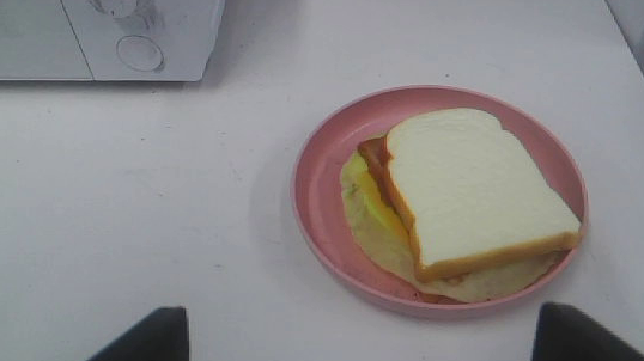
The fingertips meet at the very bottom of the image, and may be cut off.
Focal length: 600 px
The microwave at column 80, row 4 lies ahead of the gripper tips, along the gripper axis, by 38.2 cm.
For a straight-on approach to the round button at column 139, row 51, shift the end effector 17.3 cm to the left and 0.5 cm up.
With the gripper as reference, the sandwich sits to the right.
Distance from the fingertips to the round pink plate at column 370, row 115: 38.2 cm.
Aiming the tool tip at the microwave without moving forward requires 20.4 cm to the left and 4.4 cm up.
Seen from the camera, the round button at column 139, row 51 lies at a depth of 49.3 cm.
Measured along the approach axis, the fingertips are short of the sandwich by 25.9 cm.
